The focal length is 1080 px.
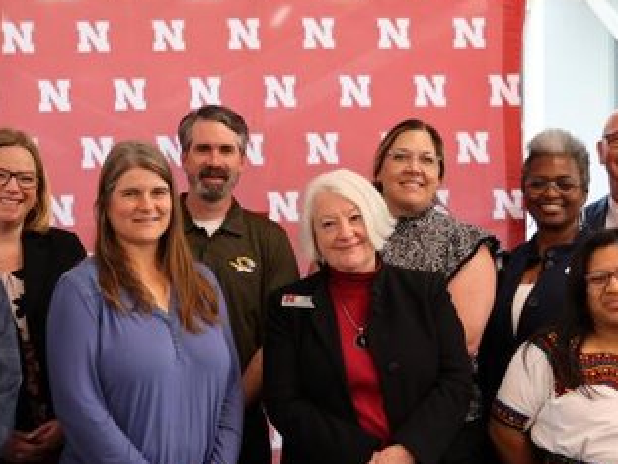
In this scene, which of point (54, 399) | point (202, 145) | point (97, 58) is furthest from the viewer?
point (97, 58)

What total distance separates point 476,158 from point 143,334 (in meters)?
1.93

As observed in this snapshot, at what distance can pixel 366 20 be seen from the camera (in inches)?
164

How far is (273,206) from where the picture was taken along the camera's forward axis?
4.11m

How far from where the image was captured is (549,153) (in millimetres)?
3492

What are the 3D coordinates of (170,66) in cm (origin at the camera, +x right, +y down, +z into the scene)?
(-53, -63, 409)

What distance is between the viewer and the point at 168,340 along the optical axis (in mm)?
2671

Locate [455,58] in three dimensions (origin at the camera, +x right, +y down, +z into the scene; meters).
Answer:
(0.55, -0.66, 4.20)

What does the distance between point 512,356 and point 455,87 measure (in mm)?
1325

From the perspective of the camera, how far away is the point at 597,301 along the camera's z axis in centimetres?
299

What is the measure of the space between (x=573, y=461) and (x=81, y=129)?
216 cm

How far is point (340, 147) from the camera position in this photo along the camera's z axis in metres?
4.16

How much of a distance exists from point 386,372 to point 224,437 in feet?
1.49

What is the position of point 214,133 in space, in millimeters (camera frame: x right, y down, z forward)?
(-290, -301, 3289)

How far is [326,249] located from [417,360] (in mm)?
377

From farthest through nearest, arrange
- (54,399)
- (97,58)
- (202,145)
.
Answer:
(97,58), (202,145), (54,399)

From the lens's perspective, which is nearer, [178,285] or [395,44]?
[178,285]

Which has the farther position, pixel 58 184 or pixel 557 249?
pixel 58 184

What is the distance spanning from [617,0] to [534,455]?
3748mm

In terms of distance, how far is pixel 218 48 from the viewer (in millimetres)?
4095

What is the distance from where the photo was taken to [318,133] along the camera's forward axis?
414cm

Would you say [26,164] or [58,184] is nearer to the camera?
[26,164]

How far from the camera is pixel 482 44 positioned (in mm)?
4205
